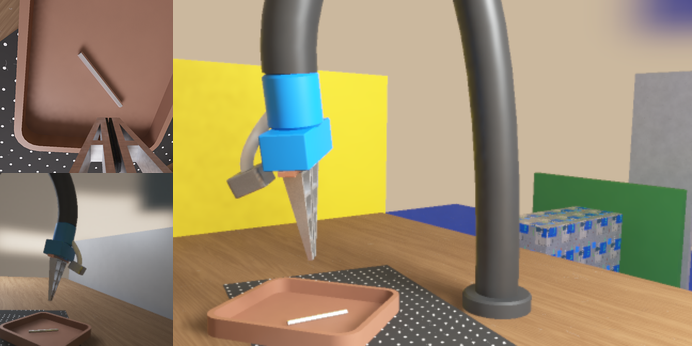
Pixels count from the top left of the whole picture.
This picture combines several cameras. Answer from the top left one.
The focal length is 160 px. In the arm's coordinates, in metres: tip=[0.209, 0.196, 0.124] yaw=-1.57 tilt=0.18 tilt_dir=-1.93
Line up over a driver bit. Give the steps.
Driver bit: at (99, 78)
Going straight down, the gripper lands at: (88, 78)
Offset right in the image ≈ 0.011 m
Offset up in the image ≈ 0.001 m
Image right, in the arm's axes = (cos(yaw), sin(yaw)) = (cos(-1.57), sin(-1.57)) = (0.001, -1.000)
Image up, in the arm's axes = (-sin(yaw), cos(yaw)) = (1.000, 0.001)
Move = offset right × image right + offset up × image up = 0.011 × (0.001, -1.000) + 0.001 × (1.000, 0.001) = (0.001, -0.011) m
Goal = tip + move = (0.209, 0.196) + (0.001, -0.011) = (0.210, 0.185) m
Distance to move = √(0.001² + (-0.011)²) = 0.011 m
Lined up before the move (within 0.02 m)? 0.011 < 0.02, so yes
